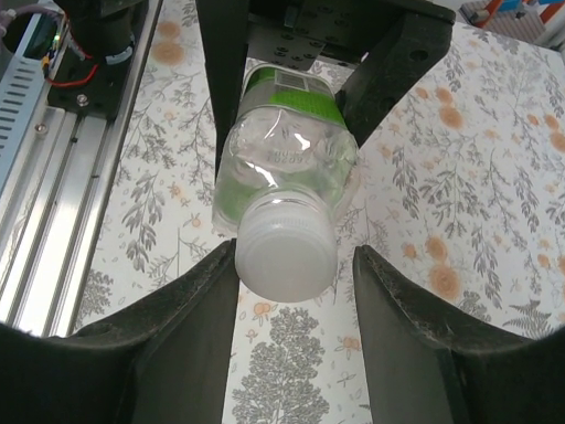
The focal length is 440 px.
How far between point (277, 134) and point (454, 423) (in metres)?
0.121

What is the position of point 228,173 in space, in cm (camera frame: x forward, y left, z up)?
(16.3, 2.0, 1.4)

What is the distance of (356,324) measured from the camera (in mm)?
452

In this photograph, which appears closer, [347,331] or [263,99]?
[263,99]

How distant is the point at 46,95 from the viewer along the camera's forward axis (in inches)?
18.64

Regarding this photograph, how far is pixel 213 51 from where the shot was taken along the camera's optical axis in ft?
0.613

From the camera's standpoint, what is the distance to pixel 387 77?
18.8cm

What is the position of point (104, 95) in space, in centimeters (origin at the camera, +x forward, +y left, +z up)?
(48.0, 19.6, 12.8)

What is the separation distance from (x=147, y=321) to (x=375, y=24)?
0.511ft

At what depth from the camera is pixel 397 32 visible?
171mm

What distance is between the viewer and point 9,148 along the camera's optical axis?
1.439 ft

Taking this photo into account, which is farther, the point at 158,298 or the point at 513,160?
the point at 513,160

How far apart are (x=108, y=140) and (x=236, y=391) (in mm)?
289

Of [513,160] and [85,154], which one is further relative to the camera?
[513,160]

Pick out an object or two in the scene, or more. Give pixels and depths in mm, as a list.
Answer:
- pale cap (286,255): 132 mm
- bottle (283,150): 159 mm

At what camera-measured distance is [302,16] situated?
18.9cm

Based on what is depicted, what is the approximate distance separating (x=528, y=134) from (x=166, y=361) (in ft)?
2.394

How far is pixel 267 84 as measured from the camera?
198 millimetres
